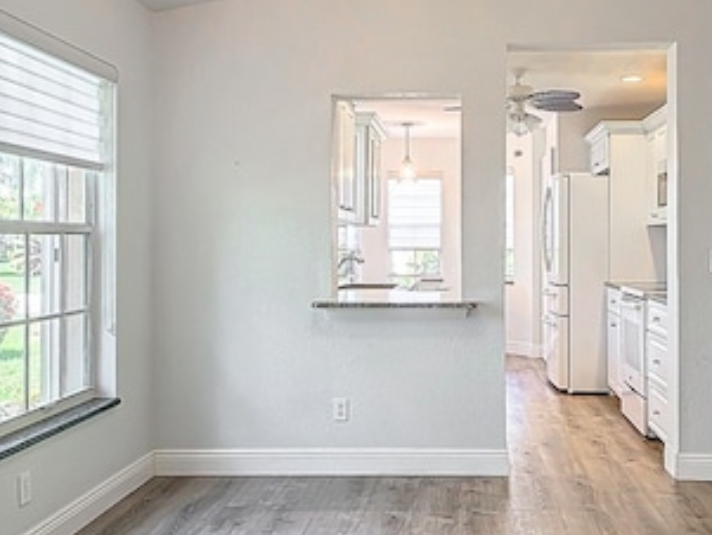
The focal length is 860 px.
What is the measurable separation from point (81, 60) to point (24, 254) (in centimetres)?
87

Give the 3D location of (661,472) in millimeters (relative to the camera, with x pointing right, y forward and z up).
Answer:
(1623, 4507, -1082)

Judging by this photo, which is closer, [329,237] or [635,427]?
[329,237]

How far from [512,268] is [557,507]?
20.0ft

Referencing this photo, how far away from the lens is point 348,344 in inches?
179

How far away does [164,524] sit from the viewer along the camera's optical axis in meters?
3.88

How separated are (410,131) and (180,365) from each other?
5.61m

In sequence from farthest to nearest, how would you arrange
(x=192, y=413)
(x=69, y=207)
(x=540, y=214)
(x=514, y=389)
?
1. (x=540, y=214)
2. (x=514, y=389)
3. (x=192, y=413)
4. (x=69, y=207)

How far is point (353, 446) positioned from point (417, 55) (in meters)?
2.06

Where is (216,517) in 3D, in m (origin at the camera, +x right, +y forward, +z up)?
(-0.60, 3.97, -1.09)

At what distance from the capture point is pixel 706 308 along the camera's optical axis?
428 cm

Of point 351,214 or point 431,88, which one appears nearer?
point 431,88

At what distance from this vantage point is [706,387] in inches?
170

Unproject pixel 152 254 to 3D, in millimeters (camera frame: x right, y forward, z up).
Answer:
(-1048, 4634, 77)

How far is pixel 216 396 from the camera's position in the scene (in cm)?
463

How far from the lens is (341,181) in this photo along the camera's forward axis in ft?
17.2

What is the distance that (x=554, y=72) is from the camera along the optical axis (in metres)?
6.28

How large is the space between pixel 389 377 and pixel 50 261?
1741mm

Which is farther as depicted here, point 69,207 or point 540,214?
point 540,214

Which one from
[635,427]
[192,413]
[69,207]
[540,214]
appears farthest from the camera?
[540,214]

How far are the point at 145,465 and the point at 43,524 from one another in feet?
3.45

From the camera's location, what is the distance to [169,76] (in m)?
4.61

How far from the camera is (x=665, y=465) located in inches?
178
